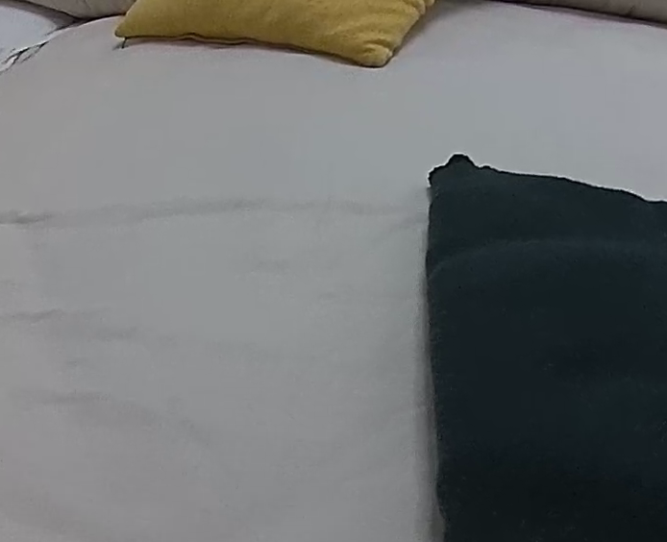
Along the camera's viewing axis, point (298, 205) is 37 cm out.
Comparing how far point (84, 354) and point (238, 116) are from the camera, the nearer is point (84, 354).
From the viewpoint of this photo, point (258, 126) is 48 cm away.
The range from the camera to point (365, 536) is 19 cm.
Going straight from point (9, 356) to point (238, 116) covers 29 cm.
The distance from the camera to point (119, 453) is 23 cm.
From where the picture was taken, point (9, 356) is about 29 cm away.
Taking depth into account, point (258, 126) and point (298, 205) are 14 cm apart.
